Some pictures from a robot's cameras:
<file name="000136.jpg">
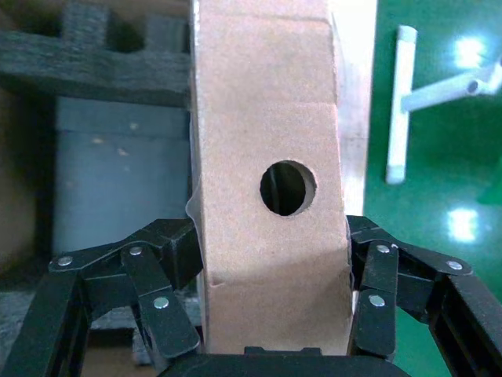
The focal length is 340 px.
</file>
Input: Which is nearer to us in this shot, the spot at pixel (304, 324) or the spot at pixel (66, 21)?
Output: The spot at pixel (304, 324).
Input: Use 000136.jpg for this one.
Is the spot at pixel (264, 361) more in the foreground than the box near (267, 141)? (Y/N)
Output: Y.
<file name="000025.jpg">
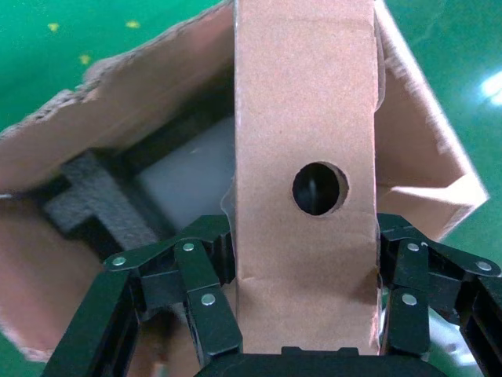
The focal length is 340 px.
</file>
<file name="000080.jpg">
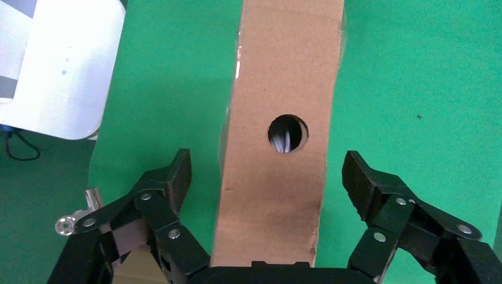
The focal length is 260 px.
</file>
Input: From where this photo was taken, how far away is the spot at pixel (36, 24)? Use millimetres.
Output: 787 millimeters.
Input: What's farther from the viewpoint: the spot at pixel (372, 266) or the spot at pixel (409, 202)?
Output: The spot at pixel (409, 202).
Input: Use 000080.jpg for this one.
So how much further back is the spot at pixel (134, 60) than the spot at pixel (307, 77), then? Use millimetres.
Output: 236 millimeters.
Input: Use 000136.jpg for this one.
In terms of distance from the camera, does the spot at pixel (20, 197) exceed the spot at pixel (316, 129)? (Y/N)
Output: Y.
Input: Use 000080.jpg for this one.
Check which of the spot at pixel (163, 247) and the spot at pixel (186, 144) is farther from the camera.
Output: The spot at pixel (186, 144).
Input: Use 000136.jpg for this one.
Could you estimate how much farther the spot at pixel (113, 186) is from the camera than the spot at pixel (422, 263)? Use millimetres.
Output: 361 millimeters.
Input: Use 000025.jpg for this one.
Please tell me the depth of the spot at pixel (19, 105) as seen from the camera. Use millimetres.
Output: 450 millimeters.
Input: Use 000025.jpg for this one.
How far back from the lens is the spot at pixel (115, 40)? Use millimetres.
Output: 454 millimeters.
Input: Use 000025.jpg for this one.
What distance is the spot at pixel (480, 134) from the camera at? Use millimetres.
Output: 466 millimeters.
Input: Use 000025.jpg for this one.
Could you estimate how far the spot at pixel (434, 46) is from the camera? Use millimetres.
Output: 449 millimeters.
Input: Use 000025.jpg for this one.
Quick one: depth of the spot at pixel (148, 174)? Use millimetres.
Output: 490 millimeters.
